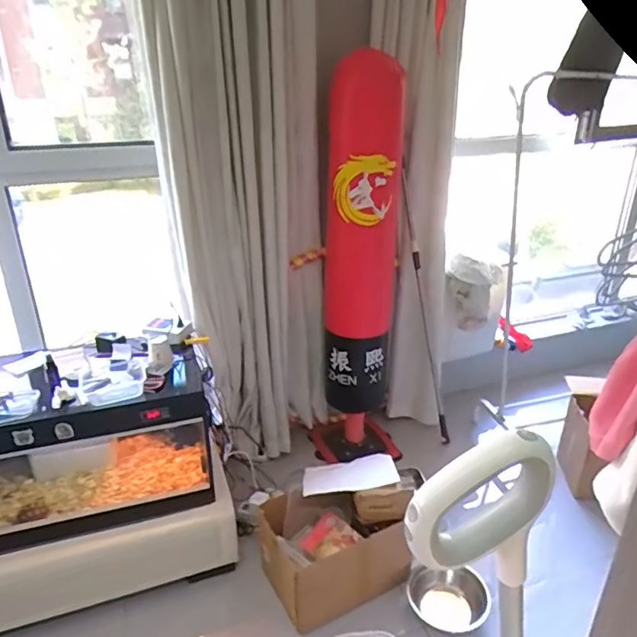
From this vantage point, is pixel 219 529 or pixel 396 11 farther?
pixel 396 11

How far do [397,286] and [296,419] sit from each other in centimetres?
66.1

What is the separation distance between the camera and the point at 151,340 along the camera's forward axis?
5.077 feet

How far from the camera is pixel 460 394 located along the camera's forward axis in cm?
222.7

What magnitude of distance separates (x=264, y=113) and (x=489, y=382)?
4.525 feet

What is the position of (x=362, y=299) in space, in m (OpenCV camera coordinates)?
(0.167, -0.074, 2.054)

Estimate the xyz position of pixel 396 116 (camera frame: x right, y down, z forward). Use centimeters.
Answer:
(24.3, -63.0, 167.5)

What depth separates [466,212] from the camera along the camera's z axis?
200.7 centimetres

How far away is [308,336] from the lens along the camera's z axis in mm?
2069

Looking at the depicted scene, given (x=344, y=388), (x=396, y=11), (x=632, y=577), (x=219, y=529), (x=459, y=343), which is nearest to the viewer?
(x=632, y=577)

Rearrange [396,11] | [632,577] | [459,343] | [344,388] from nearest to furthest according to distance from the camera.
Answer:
[632,577] < [396,11] < [344,388] < [459,343]

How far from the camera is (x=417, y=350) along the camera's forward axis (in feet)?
7.190

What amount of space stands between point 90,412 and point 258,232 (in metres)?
0.820

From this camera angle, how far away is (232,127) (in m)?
1.650

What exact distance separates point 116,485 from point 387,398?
1.150 meters

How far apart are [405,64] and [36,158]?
1.140 meters

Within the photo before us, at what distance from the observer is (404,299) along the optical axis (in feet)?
6.872

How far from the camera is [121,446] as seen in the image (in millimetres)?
1685

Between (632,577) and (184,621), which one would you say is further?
(184,621)

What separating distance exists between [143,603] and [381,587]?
682 millimetres

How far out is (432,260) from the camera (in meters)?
2.006

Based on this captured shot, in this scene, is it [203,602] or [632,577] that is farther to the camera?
[203,602]

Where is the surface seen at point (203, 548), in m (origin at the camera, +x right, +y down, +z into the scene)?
(-0.325, 0.648, 1.517)
